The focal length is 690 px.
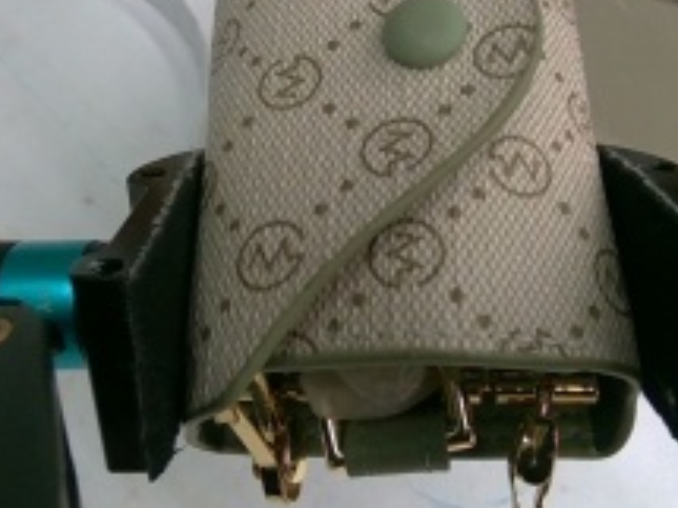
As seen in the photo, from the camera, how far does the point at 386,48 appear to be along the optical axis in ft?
0.32

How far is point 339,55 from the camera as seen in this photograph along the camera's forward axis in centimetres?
9.8

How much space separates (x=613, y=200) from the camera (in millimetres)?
98

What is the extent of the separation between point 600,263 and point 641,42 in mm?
81

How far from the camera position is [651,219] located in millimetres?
89

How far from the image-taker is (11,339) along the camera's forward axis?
0.07 metres

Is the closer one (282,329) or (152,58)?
(282,329)

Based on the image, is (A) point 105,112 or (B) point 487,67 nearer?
(B) point 487,67

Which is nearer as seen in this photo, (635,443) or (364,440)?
(364,440)

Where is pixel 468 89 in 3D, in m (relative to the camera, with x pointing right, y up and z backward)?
(0.018, 0.022, -0.093)

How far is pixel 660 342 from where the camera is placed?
0.287 ft

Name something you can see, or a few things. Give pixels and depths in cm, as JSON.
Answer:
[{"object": "beige monogram pouch", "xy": [395, 127], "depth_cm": 9.2}]

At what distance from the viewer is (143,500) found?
0.603ft

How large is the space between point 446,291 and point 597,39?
0.311 feet

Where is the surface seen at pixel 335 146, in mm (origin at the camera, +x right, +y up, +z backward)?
(0, 15, -93)

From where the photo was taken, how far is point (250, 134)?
0.319 ft

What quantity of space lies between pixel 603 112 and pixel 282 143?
89 mm

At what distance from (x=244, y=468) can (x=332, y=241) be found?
126mm
